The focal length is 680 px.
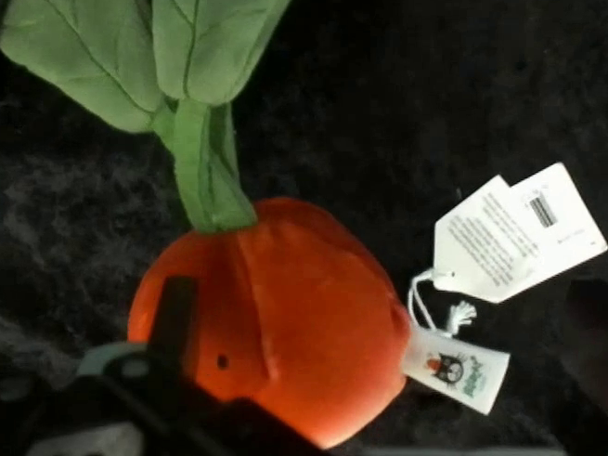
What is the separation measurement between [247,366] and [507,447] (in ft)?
0.398

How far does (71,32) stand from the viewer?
195 millimetres

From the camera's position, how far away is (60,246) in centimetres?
23.9

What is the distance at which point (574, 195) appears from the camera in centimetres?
22.8

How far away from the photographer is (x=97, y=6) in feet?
0.624

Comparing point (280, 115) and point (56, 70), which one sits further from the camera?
point (280, 115)

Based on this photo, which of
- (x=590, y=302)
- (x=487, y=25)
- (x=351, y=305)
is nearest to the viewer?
(x=590, y=302)

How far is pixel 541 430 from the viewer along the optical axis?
9.59 inches

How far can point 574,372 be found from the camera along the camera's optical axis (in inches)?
6.36

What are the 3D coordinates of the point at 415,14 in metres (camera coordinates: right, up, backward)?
(0.035, 0.068, -0.219)

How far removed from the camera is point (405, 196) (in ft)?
0.759

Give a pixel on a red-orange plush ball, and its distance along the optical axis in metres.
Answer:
(299, 316), 0.174 metres

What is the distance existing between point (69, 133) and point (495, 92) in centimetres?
14.4

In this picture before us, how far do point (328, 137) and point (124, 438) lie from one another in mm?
141

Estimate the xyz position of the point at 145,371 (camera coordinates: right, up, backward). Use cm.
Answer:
(-2.7, -2.4, -11.3)

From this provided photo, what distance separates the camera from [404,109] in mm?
225

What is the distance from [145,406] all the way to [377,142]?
5.69 inches

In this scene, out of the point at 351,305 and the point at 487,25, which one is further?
the point at 487,25
